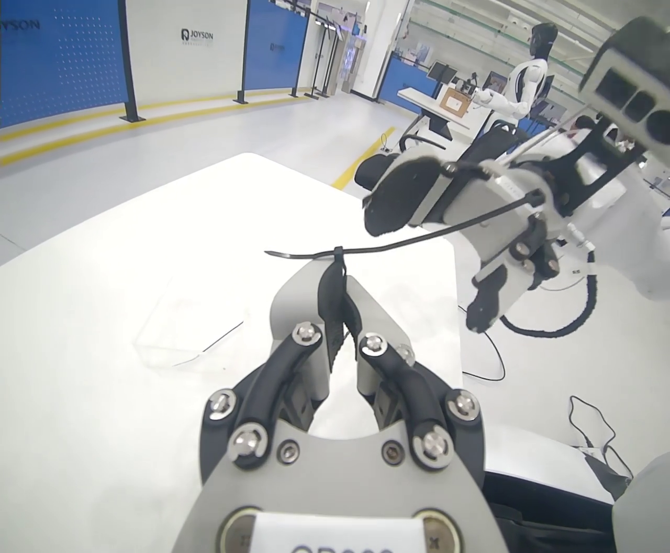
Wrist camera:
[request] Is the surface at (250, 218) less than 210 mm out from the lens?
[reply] no
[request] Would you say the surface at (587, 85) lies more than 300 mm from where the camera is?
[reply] no
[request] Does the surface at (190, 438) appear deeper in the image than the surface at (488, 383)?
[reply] no
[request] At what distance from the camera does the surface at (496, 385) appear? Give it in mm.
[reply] 1167 mm
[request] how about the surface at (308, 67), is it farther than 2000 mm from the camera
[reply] yes
